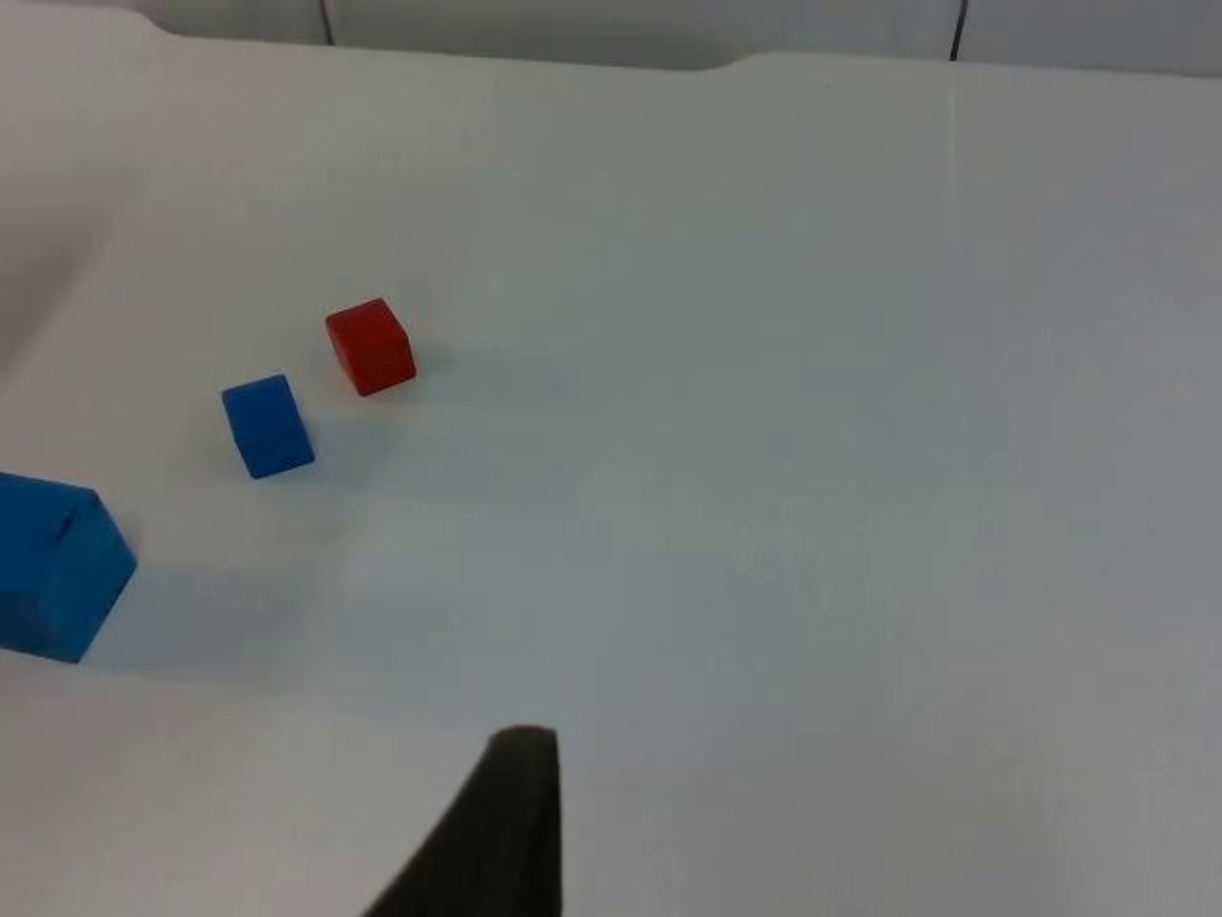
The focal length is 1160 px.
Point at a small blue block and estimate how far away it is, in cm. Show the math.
Location: (264, 421)
Endpoints: (253, 383), (282, 470)
Size in pixels = √((282 − 253)² + (470 − 383)²) = 92 px
True size ≈ 3.9 cm
Distance from the camera = focal length × true size ÷ size in pixels = 1160 × 3.9 ÷ 92 = 49.2 cm
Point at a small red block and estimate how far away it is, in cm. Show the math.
Location: (371, 342)
Endpoints: (357, 306), (387, 387)
Size in pixels = √((387 − 357)² + (387 − 306)²) = 86 px
True size ≈ 3.9 cm
Distance from the camera = focal length × true size ÷ size in pixels = 1160 × 3.9 ÷ 86 = 52.6 cm
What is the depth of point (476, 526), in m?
0.49
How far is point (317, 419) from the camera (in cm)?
53.4
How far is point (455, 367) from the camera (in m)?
0.55
